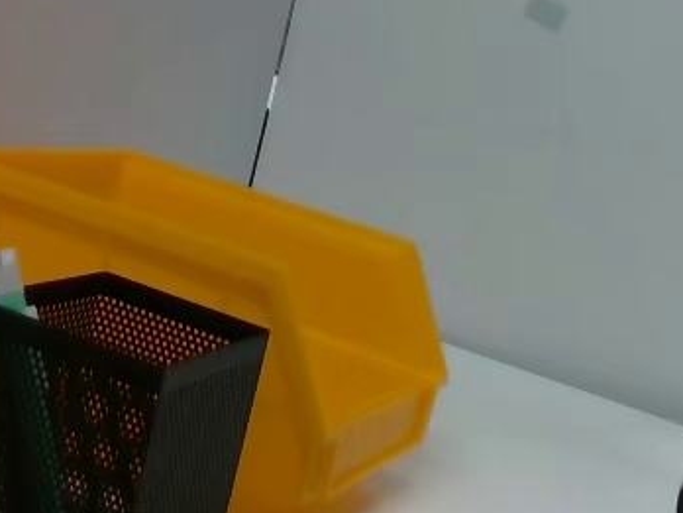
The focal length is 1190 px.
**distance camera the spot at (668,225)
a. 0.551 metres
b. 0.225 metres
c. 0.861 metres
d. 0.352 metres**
c.

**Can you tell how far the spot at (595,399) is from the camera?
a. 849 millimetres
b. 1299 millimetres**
a.

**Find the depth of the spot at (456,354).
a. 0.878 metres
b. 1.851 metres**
a.

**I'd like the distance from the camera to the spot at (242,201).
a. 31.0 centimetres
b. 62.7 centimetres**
b.

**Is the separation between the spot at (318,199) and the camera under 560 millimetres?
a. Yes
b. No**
b.

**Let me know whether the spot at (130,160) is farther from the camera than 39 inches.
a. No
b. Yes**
a.

